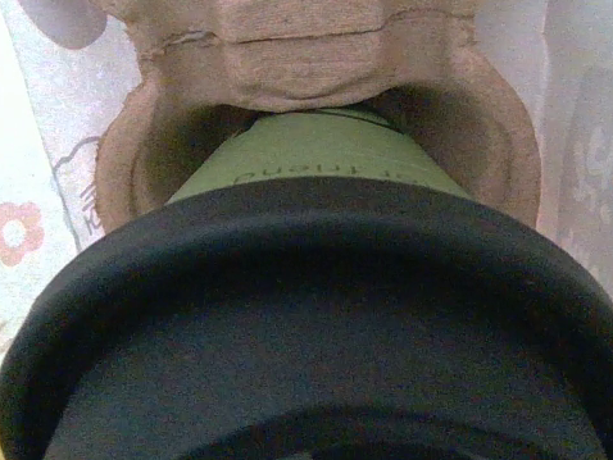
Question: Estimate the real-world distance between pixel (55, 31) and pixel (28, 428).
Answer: That's roughly 11.3 cm.

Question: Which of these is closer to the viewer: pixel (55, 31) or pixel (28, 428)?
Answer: Pixel (28, 428), by the look of it.

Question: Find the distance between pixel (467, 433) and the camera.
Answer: Roughly 4.9 cm.

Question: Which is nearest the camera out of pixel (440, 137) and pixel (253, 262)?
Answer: pixel (253, 262)

